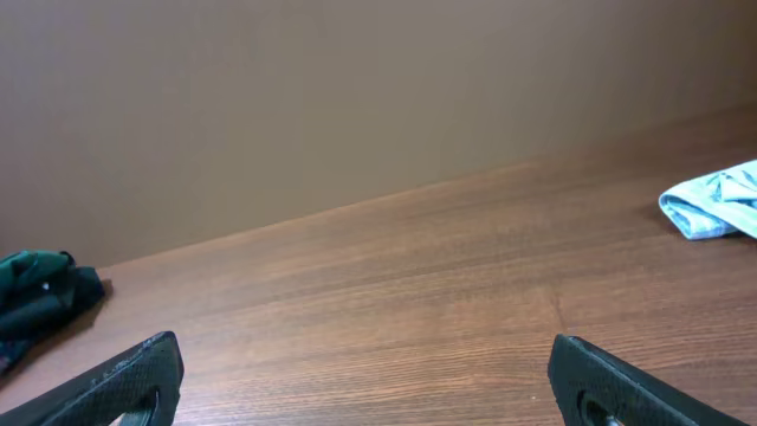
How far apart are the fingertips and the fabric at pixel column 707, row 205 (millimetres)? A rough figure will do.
377 millimetres.
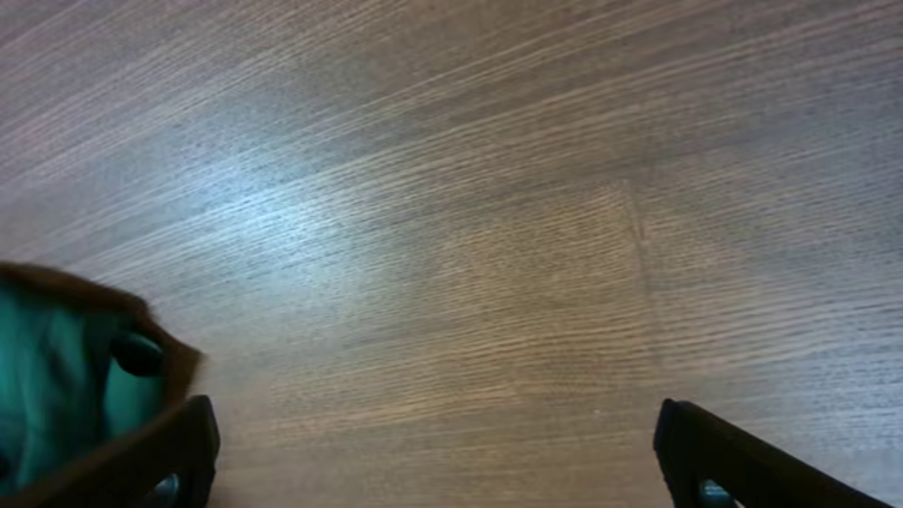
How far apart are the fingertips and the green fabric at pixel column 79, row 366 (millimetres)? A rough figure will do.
316 millimetres.
